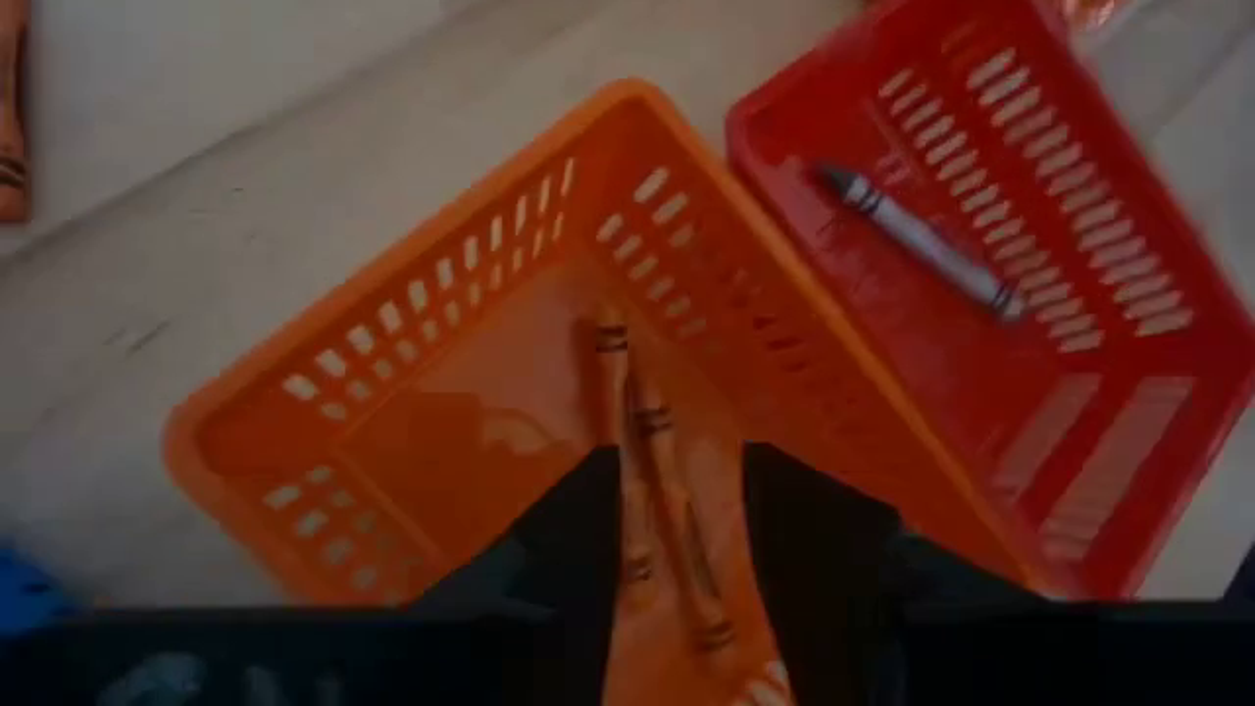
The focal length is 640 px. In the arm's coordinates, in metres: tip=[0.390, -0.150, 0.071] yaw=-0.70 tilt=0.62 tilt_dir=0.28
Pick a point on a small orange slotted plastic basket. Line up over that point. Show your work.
Small orange slotted plastic basket: at (385, 432)
Spot straight below the gripper: (572, 465)
Error right in the image ≈ -0.050 m
Error up in the image ≈ 0.009 m
Image right, in the arm's axes = (cos(yaw), sin(yaw)) = (cos(-0.70), sin(-0.70)) = (0.765, -0.644)
Image up, in the arm's axes = (-sin(yaw), cos(yaw)) = (0.644, 0.765)
Move = error right · image right + error up · image up = -0.050 · (0.765, -0.644) + 0.009 · (0.644, 0.765) = (-0.032, 0.039) m
Goal = tip + move = (0.390, -0.150) + (-0.032, 0.039) = (0.358, -0.111) m
Length of the move = √((-0.032)² + 0.039²) = 0.050 m
Lined up to begin with (within 0.02 m)? 0.050 ≥ 0.02, so no
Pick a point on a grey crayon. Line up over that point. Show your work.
Grey crayon: at (969, 275)
Spot straight below the gripper: (572, 465)
Error right in the image ≈ 0.134 m
Error up in the image ≈ 0.063 m
Image right, in the arm's axes = (cos(yaw), sin(yaw)) = (cos(-0.70), sin(-0.70)) = (0.765, -0.644)
Image up, in the arm's axes = (-sin(yaw), cos(yaw)) = (0.644, 0.765)
Move = error right · image right + error up · image up = 0.134 · (0.765, -0.644) + 0.063 · (0.644, 0.765) = (0.143, -0.038) m
Goal = tip + move = (0.390, -0.150) + (0.143, -0.038) = (0.533, -0.188) m
Length of the move = √(0.143² + (-0.038)²) = 0.148 m
Lined up to begin with (within 0.02 m)? 0.148 ≥ 0.02, so no
